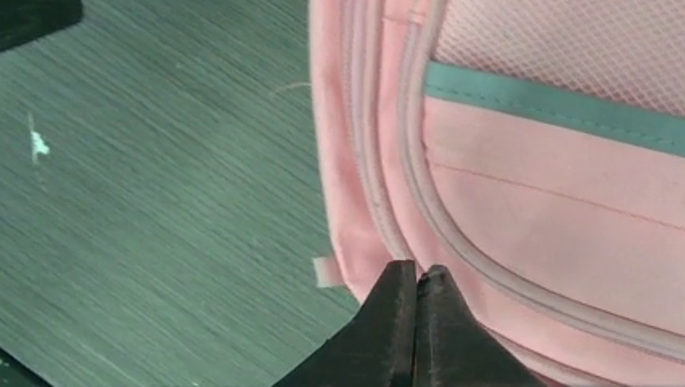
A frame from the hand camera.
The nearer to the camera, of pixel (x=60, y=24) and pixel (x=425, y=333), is pixel (x=425, y=333).
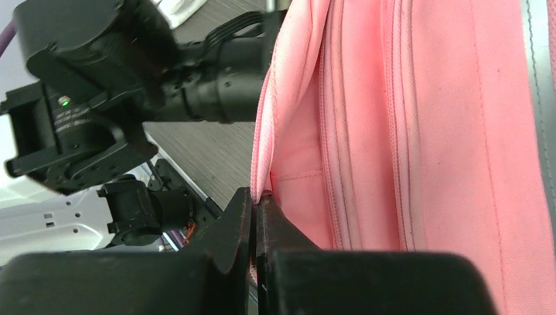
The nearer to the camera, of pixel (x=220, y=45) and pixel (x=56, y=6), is pixel (x=56, y=6).
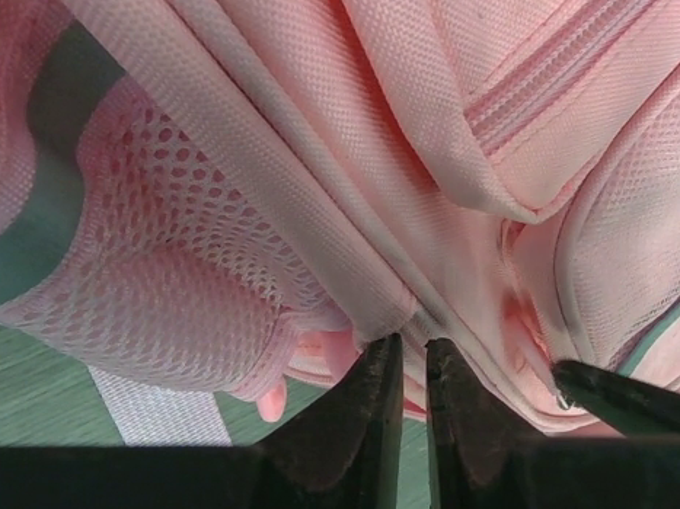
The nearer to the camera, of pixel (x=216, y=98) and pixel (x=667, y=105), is pixel (x=216, y=98).
